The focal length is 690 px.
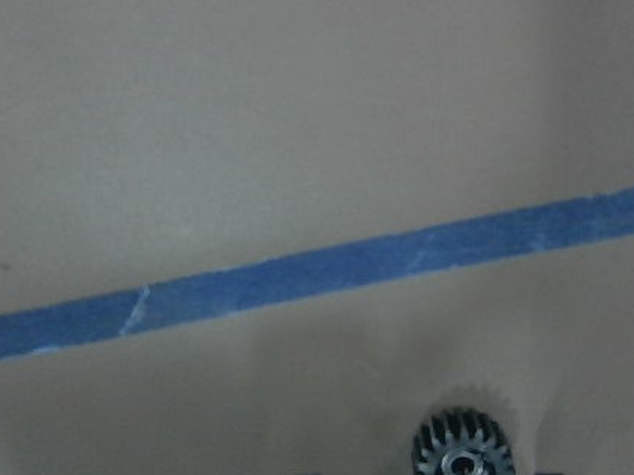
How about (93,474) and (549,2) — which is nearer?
(549,2)

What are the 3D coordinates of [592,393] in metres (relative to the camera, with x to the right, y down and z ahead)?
(0.062, 0.035, 0.151)

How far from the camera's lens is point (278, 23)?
5.44 inches

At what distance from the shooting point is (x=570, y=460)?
15.5 cm

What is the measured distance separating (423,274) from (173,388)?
0.201ft

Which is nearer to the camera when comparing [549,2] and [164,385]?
[549,2]

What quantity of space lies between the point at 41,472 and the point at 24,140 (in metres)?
0.08

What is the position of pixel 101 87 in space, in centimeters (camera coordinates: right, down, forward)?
(-4.3, -3.0, 14.3)

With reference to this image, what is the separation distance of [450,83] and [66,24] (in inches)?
3.00

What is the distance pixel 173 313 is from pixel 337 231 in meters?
0.04

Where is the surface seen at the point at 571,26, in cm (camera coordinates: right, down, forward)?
(5.0, -4.2, 13.4)

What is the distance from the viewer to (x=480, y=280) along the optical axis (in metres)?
0.15

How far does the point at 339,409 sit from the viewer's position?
0.16 meters

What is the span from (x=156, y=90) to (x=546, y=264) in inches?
3.47

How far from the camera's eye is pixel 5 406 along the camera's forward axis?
0.527ft

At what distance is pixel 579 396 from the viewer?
0.15m

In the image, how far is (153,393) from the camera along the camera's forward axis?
0.16 metres

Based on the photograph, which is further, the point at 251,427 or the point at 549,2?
the point at 251,427

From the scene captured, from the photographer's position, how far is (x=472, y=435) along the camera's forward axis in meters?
0.15

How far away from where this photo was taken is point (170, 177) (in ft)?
0.48

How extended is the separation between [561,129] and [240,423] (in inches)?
3.73
